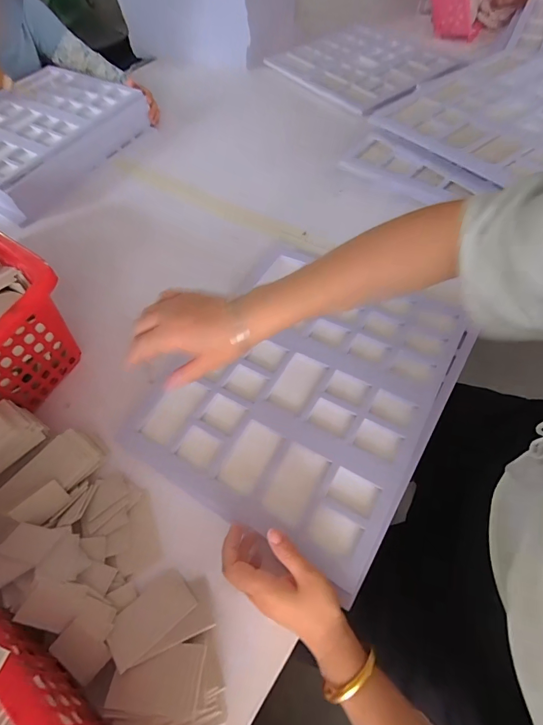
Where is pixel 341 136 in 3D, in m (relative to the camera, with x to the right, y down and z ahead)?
(0.191, -0.606, 1.010)

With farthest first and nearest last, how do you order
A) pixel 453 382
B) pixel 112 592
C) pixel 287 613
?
pixel 453 382 → pixel 112 592 → pixel 287 613

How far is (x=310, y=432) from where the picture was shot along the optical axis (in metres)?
0.49

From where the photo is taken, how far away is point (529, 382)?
21.48 inches

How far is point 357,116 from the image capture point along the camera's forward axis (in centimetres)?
94.4

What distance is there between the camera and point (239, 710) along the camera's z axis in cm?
35.7

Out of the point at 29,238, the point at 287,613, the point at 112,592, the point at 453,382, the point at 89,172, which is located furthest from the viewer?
the point at 89,172

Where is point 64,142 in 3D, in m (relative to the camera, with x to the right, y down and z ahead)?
(-0.454, -0.482, 0.832)

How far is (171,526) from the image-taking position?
1.475 ft

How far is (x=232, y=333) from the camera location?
0.35 meters

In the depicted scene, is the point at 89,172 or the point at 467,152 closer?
the point at 467,152

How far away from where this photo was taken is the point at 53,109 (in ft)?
2.92

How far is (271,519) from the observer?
440mm

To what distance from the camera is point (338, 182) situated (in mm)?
783

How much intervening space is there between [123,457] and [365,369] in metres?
0.35

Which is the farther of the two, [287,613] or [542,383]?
[542,383]

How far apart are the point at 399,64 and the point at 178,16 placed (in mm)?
687

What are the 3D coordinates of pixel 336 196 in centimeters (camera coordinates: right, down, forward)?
(13.8, -34.8, 78.9)

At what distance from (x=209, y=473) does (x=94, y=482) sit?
155 mm

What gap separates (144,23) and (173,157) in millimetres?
600

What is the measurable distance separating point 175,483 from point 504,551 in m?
0.37

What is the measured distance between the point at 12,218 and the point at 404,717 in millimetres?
1027

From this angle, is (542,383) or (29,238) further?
(29,238)
